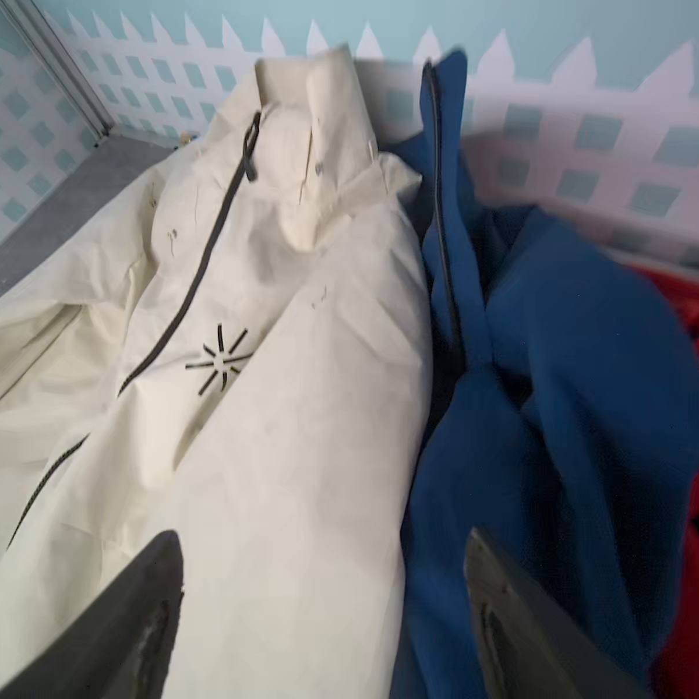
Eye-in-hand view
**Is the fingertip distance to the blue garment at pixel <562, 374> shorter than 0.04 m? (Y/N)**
N

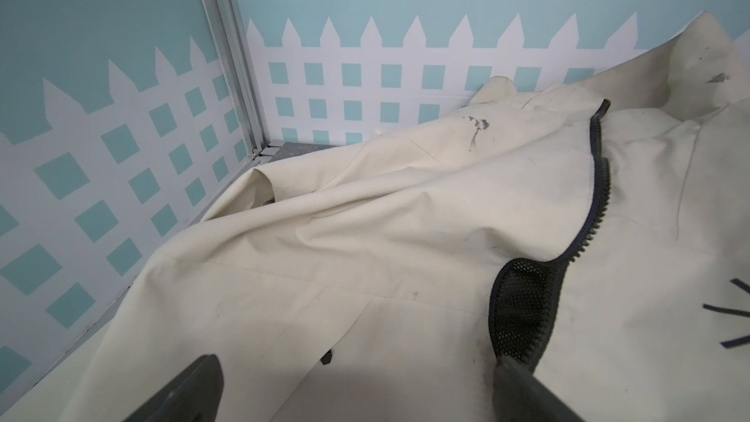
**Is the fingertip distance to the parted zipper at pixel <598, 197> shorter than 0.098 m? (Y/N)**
N

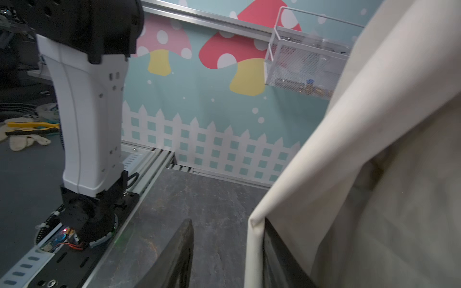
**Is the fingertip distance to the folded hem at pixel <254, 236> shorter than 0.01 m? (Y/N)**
N

